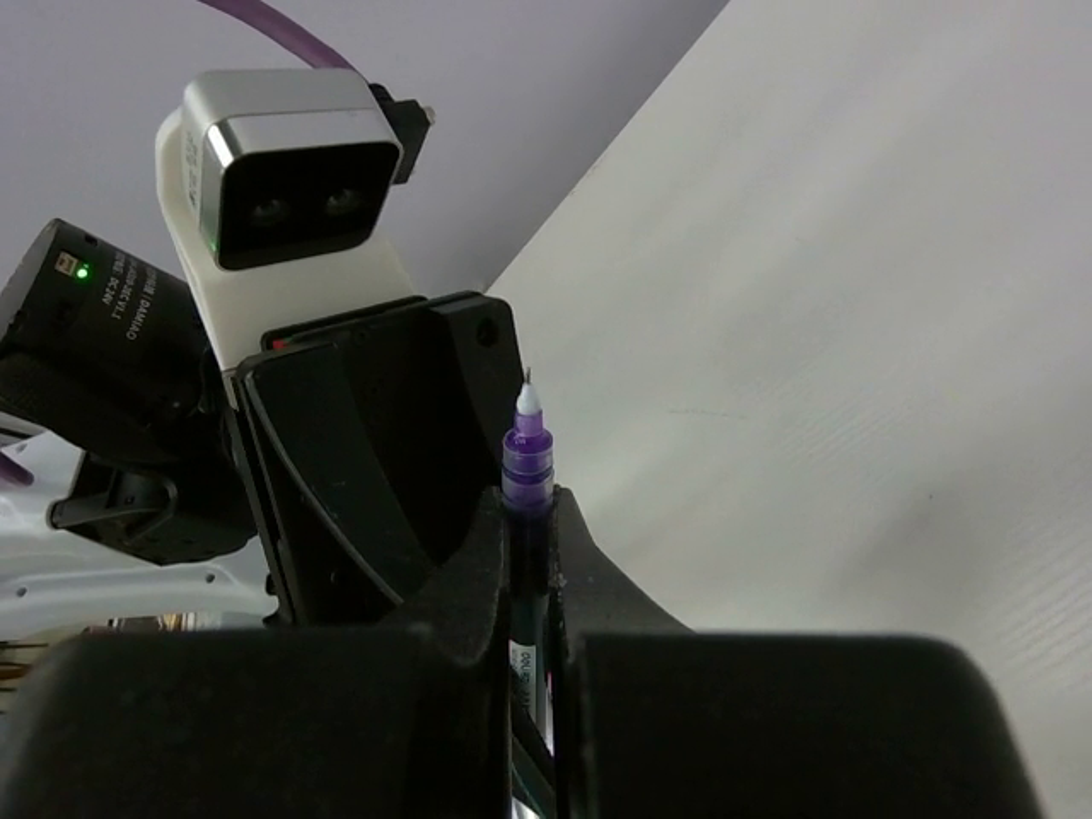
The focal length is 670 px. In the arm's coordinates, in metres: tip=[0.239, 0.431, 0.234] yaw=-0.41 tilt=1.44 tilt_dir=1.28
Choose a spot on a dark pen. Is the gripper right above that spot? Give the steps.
Dark pen: pixel (528, 461)
Where the gripper would land: (889, 641)
Gap right in the picture ≈ 0.021 m, ignoring height (the point only appears left of the landing spot because of the viewpoint)
Gap up in the picture ≈ -0.005 m, ignoring height (the point only appears above the landing spot because of the viewpoint)
Picture right, in the arm's axes = (cos(yaw), sin(yaw)) = (cos(-0.41), sin(-0.41)) = (0.917, -0.399)
Picture up, in the arm's axes = (-sin(yaw), cos(yaw)) = (0.399, 0.917)
Move = gap right * picture right + gap up * picture up = 0.021 * (0.917, -0.399) + (-0.005) * (0.399, 0.917) = (0.017, -0.013) m
New position = tip + move = (0.239, 0.431) + (0.017, -0.013) = (0.256, 0.418) m
Length of the move = sqrt(0.017^2 + (-0.013)^2) = 0.021 m
Lined up (within 0.02 m)? 0.021 >= 0.02, so no
